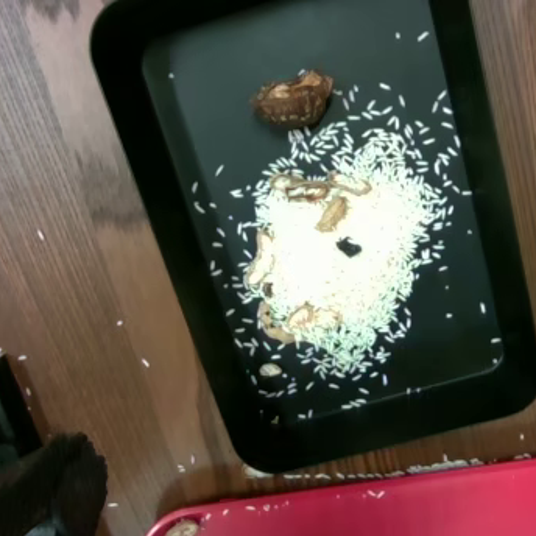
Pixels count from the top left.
The forward distance from the fingertips along the gripper's pointing direction to the black tray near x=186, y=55 is 23.9 centimeters.
To be in line with the black tray, the fingertips should slide 8.9 centimeters left.
